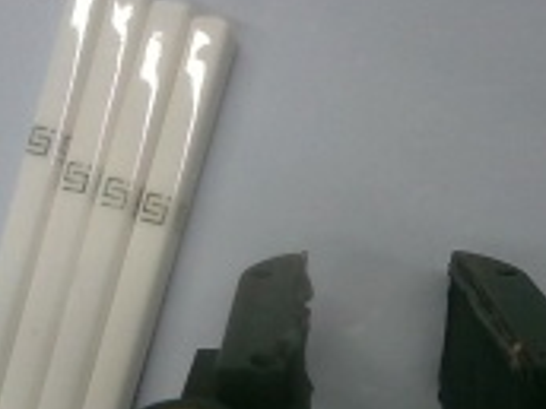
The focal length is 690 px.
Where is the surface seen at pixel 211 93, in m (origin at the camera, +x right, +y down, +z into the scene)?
(-0.010, -0.018, 0.117)

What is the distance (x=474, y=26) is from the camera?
0.12 metres

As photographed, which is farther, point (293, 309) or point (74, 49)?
point (74, 49)

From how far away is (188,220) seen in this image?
0.12 meters

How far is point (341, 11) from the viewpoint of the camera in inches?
4.84

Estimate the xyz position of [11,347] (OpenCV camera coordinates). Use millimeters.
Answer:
(-42, 23, 112)

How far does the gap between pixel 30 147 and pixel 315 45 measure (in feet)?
0.17

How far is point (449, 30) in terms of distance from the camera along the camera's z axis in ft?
0.39

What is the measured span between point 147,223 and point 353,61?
45 millimetres

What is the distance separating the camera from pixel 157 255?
0.11 meters

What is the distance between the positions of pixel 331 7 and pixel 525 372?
78 millimetres

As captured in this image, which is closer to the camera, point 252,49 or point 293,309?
point 293,309

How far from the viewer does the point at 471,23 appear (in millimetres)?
118

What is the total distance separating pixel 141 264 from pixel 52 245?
16 millimetres

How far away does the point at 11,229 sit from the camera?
0.381 ft

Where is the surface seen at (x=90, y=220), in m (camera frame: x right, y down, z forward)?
(-0.029, 0.003, 0.114)

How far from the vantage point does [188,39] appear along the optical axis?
0.12 m

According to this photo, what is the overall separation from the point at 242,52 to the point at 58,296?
52mm

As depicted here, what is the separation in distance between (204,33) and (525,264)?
0.07m

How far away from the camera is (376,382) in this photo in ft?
0.35
